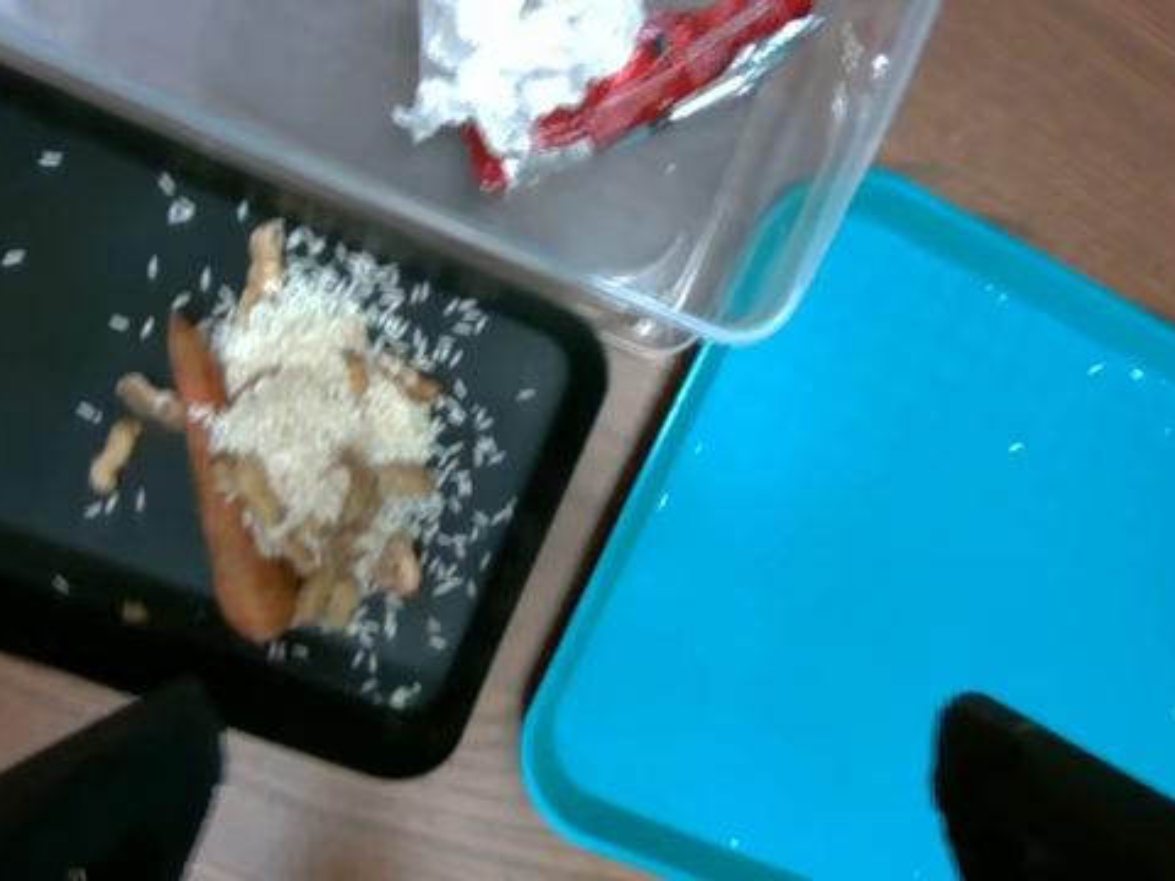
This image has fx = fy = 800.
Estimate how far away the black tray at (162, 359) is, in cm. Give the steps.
Actual size ≈ 19.5 cm
Endpoints: (38, 656), (241, 173)
Size in the image = √((241 - 38)² + (656 - 173)²) = 524 px
Distance = focal length · actual size / size in the image = 800 · 19.5 / 524 = 29.8 cm
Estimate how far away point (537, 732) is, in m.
0.33
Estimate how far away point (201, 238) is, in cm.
30.0
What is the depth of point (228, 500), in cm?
28.9
